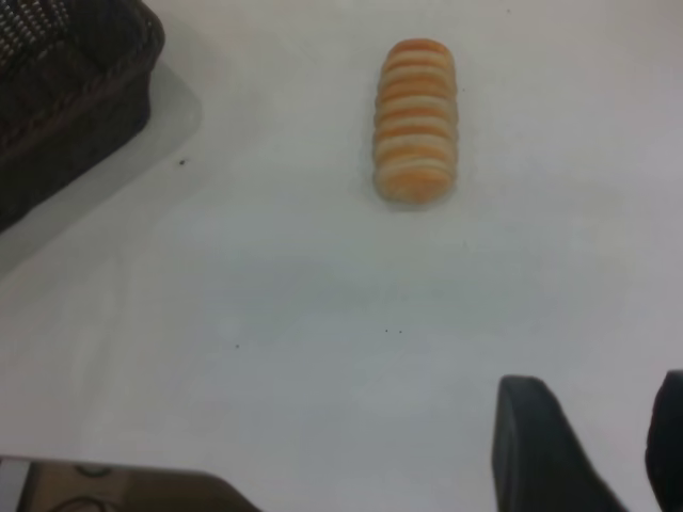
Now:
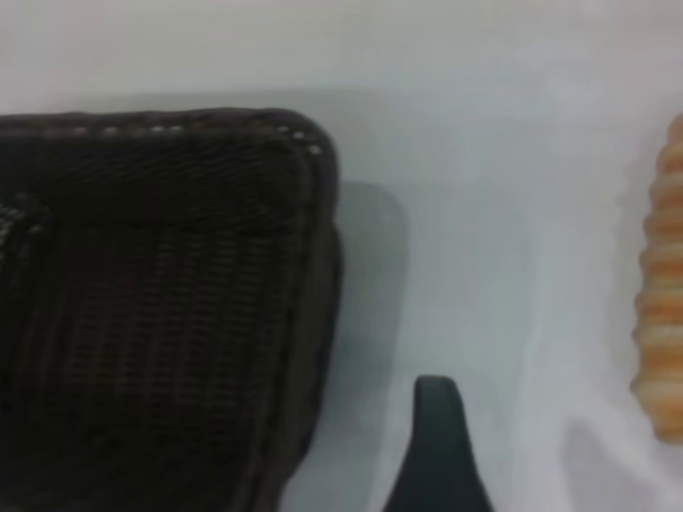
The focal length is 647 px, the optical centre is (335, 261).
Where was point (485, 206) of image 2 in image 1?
[294, 122]
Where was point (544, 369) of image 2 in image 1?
[331, 200]
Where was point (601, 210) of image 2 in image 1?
[359, 121]
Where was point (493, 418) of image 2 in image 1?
[303, 228]
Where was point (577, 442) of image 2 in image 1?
[350, 233]
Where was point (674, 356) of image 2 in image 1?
[393, 153]
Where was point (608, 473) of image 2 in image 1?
[367, 245]
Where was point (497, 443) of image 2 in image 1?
[306, 240]
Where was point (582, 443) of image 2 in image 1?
[353, 233]
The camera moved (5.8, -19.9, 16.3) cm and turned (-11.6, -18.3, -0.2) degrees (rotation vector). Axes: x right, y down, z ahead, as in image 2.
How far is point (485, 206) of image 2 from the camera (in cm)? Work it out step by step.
Same point in image 1: (294, 122)
Lens distortion: small
With the camera's turn undone = (294, 122) rotated by (11.6, 18.3, 0.2) degrees = (510, -32)
Disparity in y = -32 - 206 = -238 px
Pixels from centre = -32 - 261 = -293 px
Depth = (focal length * move down - pixels from centre * move ahead) / disparity = (647 * (-19.9) - (-293) * 16.3) / (-238) = (-12875.3 - (-4775.9)) / (-238) = -8099.4 / (-238) = 34.0 cm
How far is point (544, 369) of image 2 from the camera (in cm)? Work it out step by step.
Same point in image 1: (331, 200)
Lens distortion: small
With the camera's turn undone = (331, 200) rotated by (11.6, 18.3, 0.2) degrees = (550, 56)
Disparity in y = 56 - 369 = -313 px
Pixels from centre = 56 - 261 = -205 px
Depth = (focal length * move down - pixels from centre * move ahead) / disparity = (647 * (-19.9) - (-205) * 16.3) / (-313) = (-12875.3 - (-3341.5)) / (-313) = -9533.8 / (-313) = 30.5 cm
